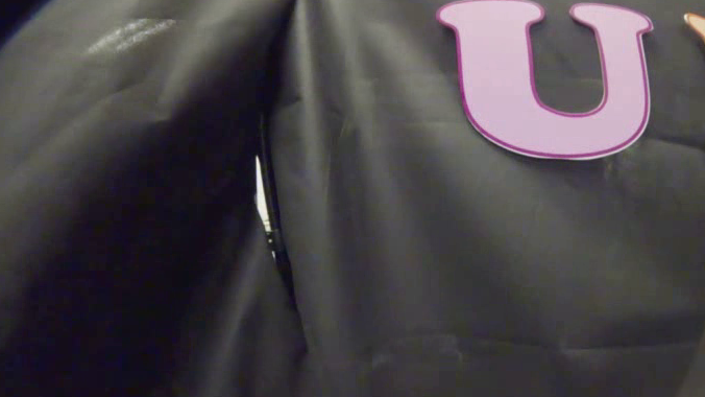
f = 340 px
depth margin point (442, 345) over point (638, 206) = 11 centimetres
the black cloth wall at pixel (433, 262) depth (from camera) = 46 centimetres
distance camera to point (589, 54) = 35 centimetres
Euclidean point (442, 345)–the black cloth wall at pixel (433, 262) = 15 centimetres
